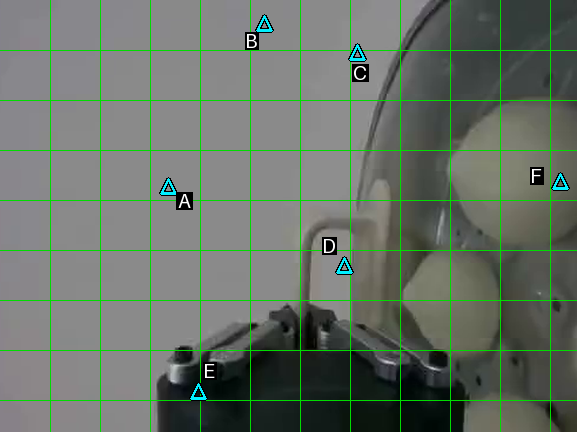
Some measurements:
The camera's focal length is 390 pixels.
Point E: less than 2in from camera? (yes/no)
no
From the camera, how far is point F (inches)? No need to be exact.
6in
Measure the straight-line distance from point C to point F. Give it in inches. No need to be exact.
14in
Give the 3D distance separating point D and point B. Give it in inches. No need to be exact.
13in
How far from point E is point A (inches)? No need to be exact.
17in
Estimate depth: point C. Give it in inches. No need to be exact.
18in
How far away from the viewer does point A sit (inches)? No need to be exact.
20in
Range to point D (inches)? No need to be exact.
20in
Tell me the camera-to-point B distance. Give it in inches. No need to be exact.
19in
